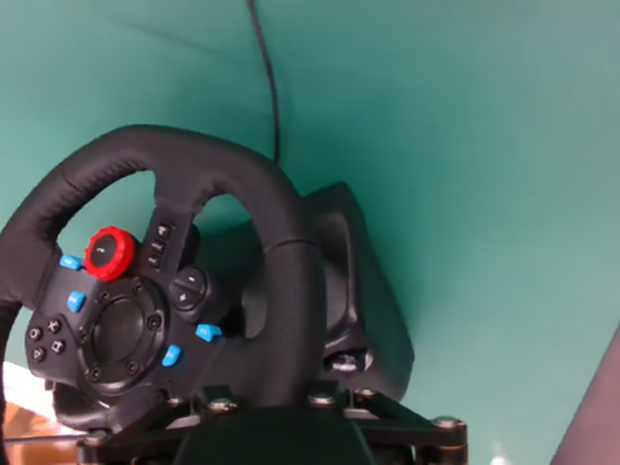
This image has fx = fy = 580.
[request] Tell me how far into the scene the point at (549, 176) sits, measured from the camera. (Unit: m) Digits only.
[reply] 0.43
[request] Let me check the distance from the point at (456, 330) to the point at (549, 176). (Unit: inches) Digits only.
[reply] 6
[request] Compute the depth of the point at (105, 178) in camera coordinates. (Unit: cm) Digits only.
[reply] 35
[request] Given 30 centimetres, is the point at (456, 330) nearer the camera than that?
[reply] No.
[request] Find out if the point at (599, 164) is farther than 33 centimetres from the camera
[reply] Yes.
